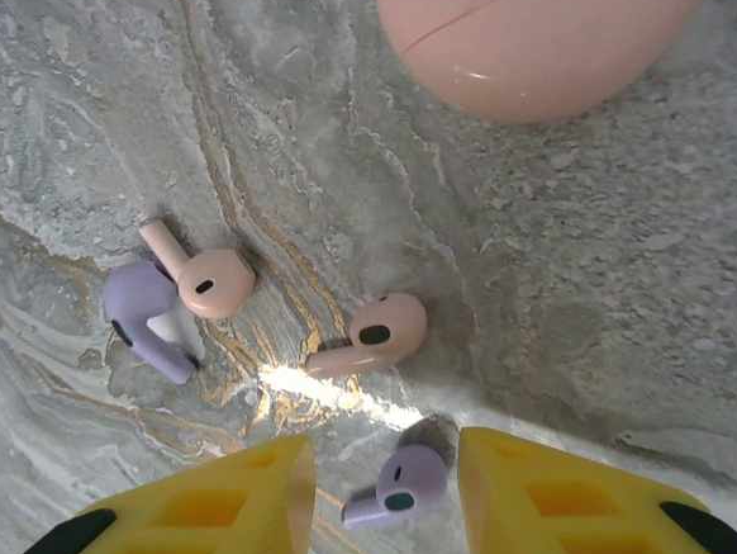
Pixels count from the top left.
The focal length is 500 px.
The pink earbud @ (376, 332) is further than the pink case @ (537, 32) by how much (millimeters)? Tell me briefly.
25 millimeters farther.
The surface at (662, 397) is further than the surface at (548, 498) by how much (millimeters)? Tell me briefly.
21 millimeters farther.
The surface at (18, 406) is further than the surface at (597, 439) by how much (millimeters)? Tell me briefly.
62 millimeters farther.
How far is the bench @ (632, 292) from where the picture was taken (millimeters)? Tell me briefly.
It's 90 millimeters away.
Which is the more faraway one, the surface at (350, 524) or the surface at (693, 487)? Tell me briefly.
Looks like the surface at (350, 524).
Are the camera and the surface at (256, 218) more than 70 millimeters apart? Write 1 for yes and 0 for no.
1
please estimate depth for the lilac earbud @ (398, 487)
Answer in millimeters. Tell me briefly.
The camera is 102 millimeters from the lilac earbud @ (398, 487).
